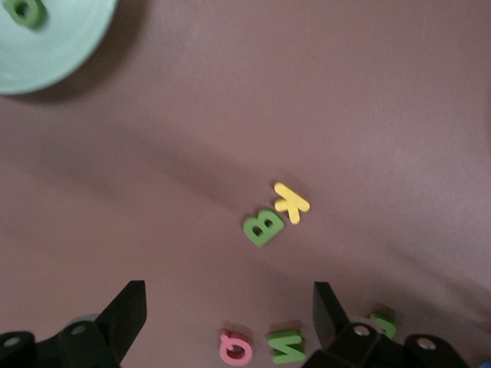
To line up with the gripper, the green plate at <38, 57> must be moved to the right in this image.
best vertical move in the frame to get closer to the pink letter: down
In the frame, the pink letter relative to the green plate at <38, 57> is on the right.
